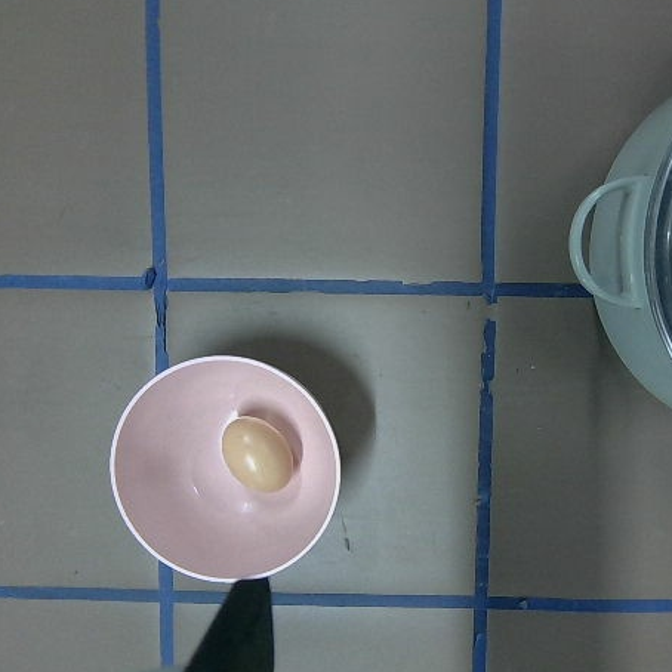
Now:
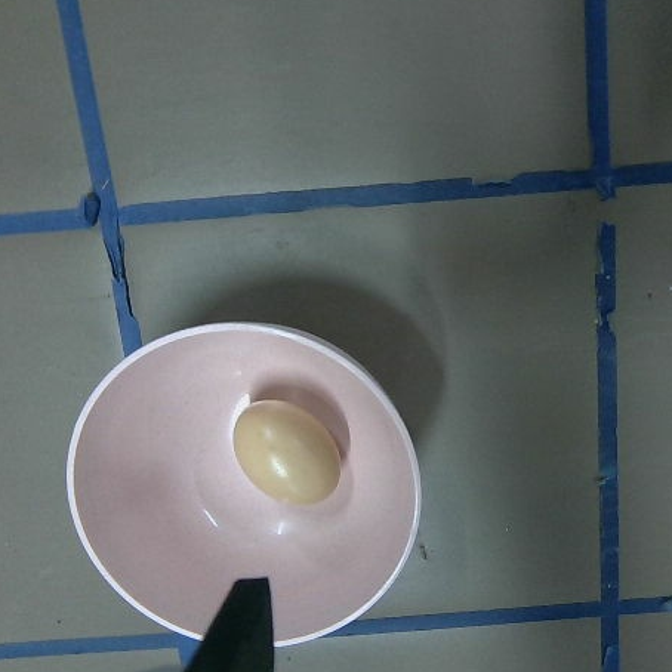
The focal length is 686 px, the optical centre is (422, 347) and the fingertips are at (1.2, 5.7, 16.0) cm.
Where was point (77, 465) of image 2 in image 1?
[117, 447]
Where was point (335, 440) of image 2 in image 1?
[292, 451]
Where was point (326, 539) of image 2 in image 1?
[273, 518]
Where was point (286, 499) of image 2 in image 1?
[252, 487]
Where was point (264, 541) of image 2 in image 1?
[232, 514]
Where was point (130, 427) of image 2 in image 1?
[154, 425]
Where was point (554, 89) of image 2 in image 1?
[460, 229]
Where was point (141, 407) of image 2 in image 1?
[163, 412]
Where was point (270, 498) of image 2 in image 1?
[241, 484]
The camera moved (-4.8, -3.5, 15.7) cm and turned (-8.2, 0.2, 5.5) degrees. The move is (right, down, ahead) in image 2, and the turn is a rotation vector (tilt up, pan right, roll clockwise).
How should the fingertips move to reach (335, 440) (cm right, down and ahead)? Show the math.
In image 1: (292, 451)
Lens distortion: small
With the camera's turn undone = (292, 451) rotated by (8.2, -0.2, -5.5) degrees = (297, 364)
Shift in y = 364 − 440 = -76 px
Pixels from centre = 364 − 347 = 17 px
Depth = (focal length × move down − pixels from centre × move ahead) / shift = (686 × (-3.5) − 17 × 15.7) / (-76) = (-2401 − 266.9) / (-76) = -2667.9 / (-76) = 35.1 cm
Right of the camera = (x − centre x) × depth / focal length = (335 − 422) × 35.1 / 686 = -4.5 cm
Down from the camera = (y − centre y) × depth / focal length = (440 − 347) × 35.1 / 686 = 4.8 cm
From the fingertips = (right, down, depth) − fingertips = (-4.5, 4.8, 35.1) − (1.2, 5.7, 16.0) = (-5.7, -0.9, 19.1) cm
Would the fingertips close on that exact spot? no
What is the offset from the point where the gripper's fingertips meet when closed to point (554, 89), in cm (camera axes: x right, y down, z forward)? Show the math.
In image 1: (460, 229)
Lens distortion: small
With the camera's turn undone = (460, 229) rotated by (8.2, -0.2, -5.5) degrees = (442, 122)
Shift in x = 442 − 554 = -112 px
Pixels from centre = 442 − 422 = 20 px
Depth = (focal length × move right − pixels from centre × move ahead) / shift = (686 × (-4.8) − 20 × 15.7) / (-112) = (-3292.8 − 314) / (-112) = -3606.8 / (-112) = 32.2 cm
Right of the camera = (x − centre x) × depth / focal length = (554 − 422) × 32.2 / 686 = 6.2 cm
Down from the camera = (y − centre y) × depth / focal length = (89 − 347) × 32.2 / 686 = -12.1 cm
From the fingertips = (right, down, depth) − fingertips = (6.2, -12.1, 32.2) − (1.2, 5.7, 16.0) = (5.0, -17.8, 16.2) cm
Would the fingertips close on that exact spot? no
